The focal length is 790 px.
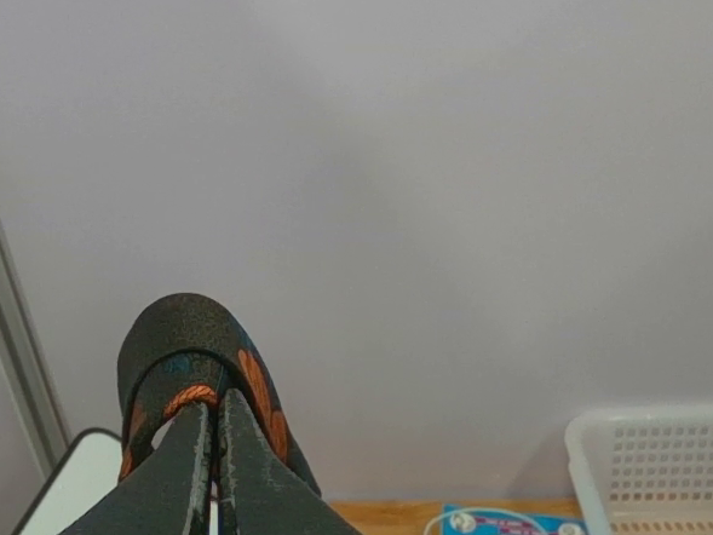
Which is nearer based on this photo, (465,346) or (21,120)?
(21,120)

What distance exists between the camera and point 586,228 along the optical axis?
26.32 inches

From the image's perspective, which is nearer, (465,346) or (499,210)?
(499,210)

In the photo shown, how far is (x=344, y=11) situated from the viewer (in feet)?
1.918

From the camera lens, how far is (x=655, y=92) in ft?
2.028

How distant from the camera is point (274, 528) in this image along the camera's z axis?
82 millimetres

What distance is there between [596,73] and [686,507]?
0.430 m

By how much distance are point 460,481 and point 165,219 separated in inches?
15.50

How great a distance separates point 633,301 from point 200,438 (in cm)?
64.0

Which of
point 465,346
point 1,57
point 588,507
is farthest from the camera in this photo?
point 465,346

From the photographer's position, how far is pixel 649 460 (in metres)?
0.769

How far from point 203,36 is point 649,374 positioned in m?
0.480

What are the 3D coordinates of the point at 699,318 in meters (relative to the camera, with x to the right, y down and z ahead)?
(0.280, 0.044, 0.711)

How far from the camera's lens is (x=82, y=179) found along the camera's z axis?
2.102ft

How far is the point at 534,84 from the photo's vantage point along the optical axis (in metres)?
0.613

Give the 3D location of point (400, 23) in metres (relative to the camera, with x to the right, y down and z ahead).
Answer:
(0.028, -0.176, 0.590)

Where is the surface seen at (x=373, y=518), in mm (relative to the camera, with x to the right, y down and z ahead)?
(14, 247, 776)

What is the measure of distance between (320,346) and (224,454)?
2.018ft

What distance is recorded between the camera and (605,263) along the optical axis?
0.684 m

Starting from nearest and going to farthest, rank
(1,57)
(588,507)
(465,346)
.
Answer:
(1,57)
(588,507)
(465,346)

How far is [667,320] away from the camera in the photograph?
0.712 metres

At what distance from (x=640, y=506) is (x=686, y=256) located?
25.9cm
